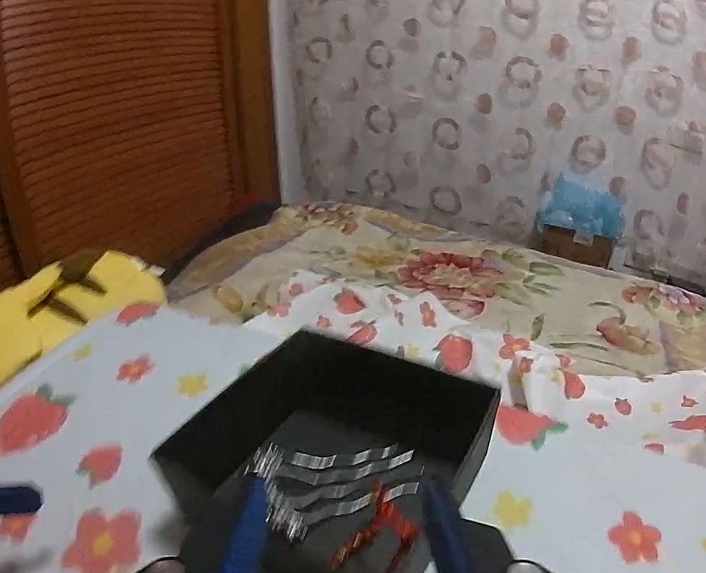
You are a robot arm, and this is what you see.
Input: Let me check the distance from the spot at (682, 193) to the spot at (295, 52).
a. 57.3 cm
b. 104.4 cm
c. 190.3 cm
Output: c.
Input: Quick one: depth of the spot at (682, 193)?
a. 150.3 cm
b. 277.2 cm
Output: a.
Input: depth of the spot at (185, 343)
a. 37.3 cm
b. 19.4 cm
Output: a.
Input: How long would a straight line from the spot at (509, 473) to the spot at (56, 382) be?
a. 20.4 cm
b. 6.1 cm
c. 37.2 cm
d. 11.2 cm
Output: c.
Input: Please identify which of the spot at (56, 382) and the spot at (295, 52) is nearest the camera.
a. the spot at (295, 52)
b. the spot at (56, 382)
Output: b.
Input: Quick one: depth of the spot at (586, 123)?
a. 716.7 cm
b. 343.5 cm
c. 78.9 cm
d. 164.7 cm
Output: d.
